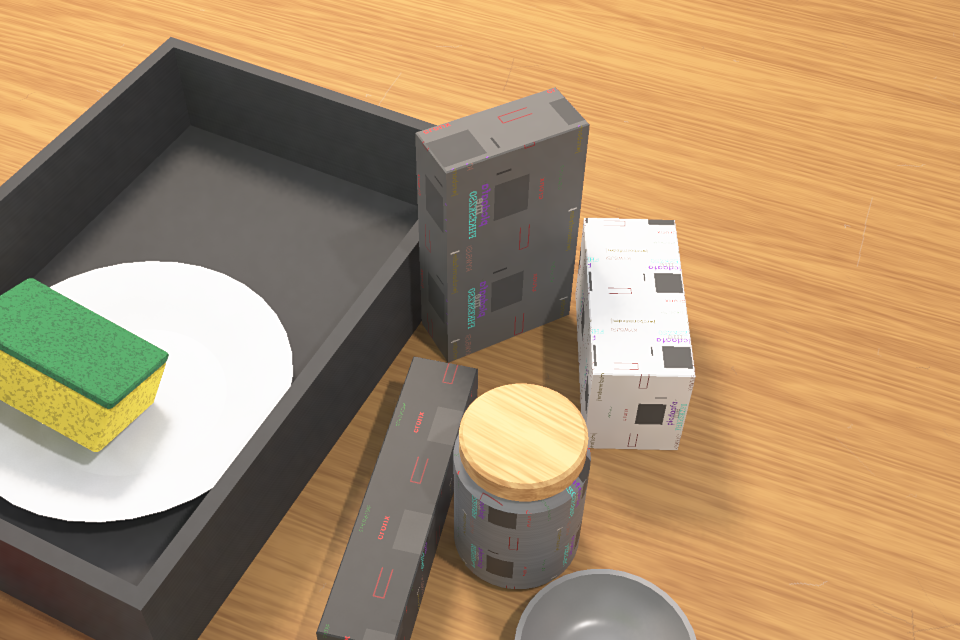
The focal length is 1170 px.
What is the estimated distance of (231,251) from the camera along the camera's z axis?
0.812 metres

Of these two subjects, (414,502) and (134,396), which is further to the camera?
(134,396)

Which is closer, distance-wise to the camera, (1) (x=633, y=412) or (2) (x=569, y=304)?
(1) (x=633, y=412)

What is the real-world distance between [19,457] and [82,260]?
171mm

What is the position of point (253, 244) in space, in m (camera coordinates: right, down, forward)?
(-0.158, -0.053, 0.817)

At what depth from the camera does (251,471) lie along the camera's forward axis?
0.614 metres

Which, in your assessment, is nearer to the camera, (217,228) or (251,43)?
(217,228)

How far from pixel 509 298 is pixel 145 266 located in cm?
24.1

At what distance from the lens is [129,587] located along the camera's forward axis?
22.16 inches

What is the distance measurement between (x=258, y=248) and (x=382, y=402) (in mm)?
160

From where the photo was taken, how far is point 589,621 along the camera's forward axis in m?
0.630

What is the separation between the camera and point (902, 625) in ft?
2.091

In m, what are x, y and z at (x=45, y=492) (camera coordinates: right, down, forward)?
(-0.245, 0.097, 0.663)

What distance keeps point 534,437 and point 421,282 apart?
185 millimetres

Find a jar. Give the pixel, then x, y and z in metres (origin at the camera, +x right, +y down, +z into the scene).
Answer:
[520, 485], at (0.020, 0.081, 0.572)

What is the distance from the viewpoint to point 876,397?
0.740 meters

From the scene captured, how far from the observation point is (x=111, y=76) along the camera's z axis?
94.4cm

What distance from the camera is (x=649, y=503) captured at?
68.6 cm
